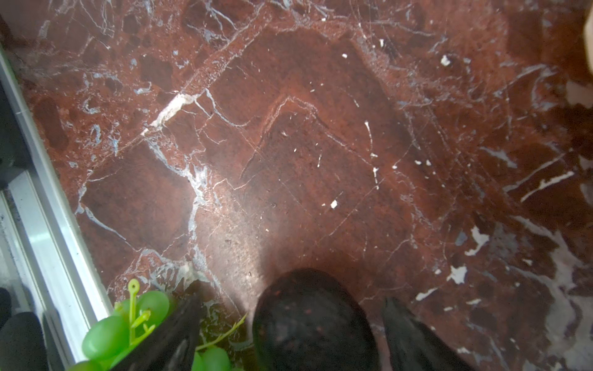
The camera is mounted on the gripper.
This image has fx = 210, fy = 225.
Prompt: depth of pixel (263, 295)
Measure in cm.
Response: 11.3

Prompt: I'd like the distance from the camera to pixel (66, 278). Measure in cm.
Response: 16.6

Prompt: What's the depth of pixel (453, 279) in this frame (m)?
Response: 0.127

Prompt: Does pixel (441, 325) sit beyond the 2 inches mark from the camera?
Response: Yes.

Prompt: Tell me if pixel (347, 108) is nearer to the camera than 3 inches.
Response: No.

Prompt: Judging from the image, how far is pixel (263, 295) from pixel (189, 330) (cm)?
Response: 4.0

